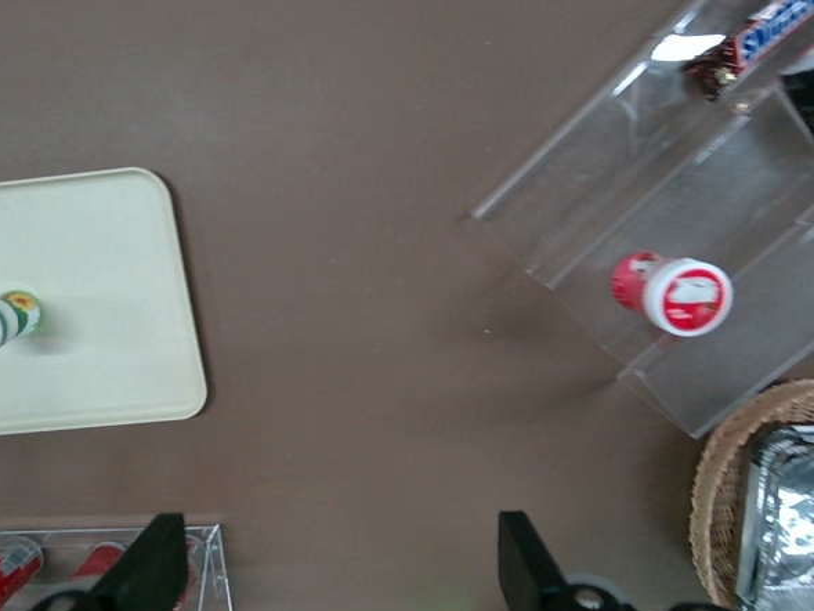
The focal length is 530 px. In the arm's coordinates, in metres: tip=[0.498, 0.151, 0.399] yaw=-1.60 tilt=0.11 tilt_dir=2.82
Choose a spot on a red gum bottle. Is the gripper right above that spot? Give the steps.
Red gum bottle: pixel (676, 293)
Spot straight below the gripper: (382, 292)
Error right in the picture ≈ 0.212 m
Error up in the picture ≈ 0.023 m
Picture right, in the arm's axes = (cos(yaw), sin(yaw)) = (cos(-1.60), sin(-1.60)) = (-0.029, -1.000)
Picture up, in the arm's axes = (-sin(yaw), cos(yaw)) = (1.000, -0.029)
Move = error right × picture right + error up × picture up = 0.212 × (-0.029, -1.000) + 0.023 × (1.000, -0.029) = (0.017, -0.213) m
New position = tip + move = (0.498, 0.151) + (0.017, -0.213) = (0.515, -0.062) m
Distance to move = √(0.017² + (-0.213)²) = 0.214 m
Lined up (within 0.02 m)? 0.214 ≥ 0.02, so no
